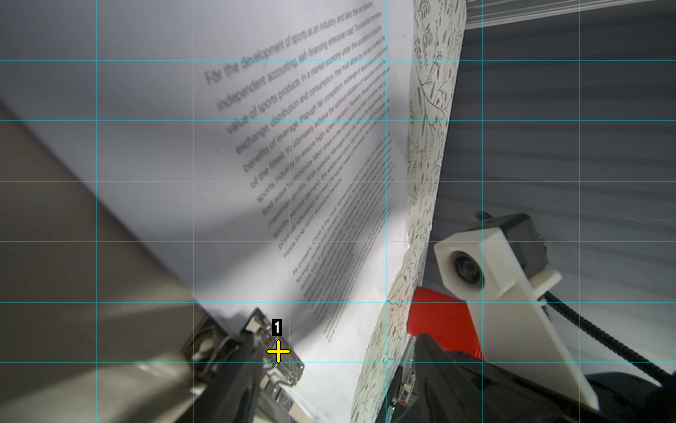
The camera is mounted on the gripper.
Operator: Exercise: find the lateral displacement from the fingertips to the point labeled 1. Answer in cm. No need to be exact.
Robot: 3 centimetres left
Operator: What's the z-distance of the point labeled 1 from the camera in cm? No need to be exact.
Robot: 12 centimetres
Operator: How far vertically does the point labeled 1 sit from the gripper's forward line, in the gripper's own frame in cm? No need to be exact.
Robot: 2 centimetres down
